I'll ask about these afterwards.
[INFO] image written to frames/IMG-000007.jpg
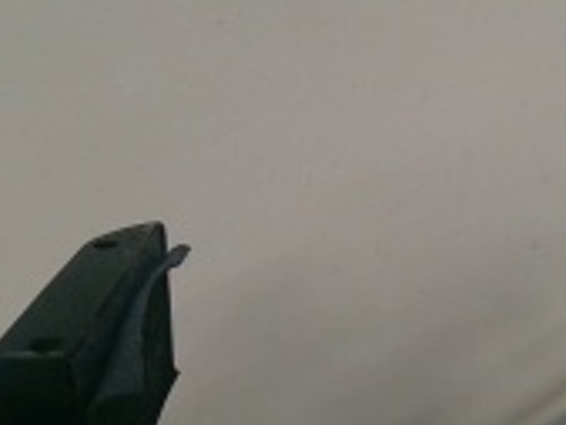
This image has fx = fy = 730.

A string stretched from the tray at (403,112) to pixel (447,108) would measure 1.2 cm.
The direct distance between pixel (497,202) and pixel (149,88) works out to 11.2 cm.
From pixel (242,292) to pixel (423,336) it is 4.8 cm.
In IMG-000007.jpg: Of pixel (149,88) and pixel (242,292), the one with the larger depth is pixel (149,88).
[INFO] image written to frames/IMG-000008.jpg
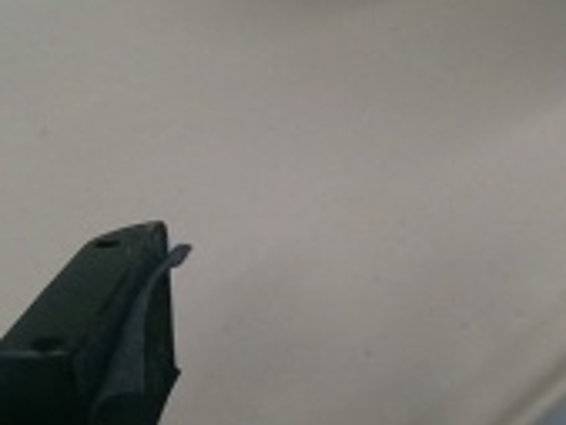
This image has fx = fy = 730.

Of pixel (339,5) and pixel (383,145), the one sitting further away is pixel (339,5).
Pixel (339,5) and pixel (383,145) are 5.8 cm apart.
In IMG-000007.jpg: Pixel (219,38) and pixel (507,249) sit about 11.3 cm from each other.
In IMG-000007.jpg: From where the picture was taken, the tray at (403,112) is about 20.7 cm away.
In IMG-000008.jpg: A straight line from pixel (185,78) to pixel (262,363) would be 9.6 cm long.
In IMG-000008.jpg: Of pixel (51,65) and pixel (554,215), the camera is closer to pixel (554,215).
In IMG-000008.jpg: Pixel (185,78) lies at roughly 22.4 cm from the camera.
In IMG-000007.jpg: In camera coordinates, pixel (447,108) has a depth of 20.5 cm.
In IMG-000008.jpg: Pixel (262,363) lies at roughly 17.0 cm from the camera.
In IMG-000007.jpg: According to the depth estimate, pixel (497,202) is 18.9 cm from the camera.
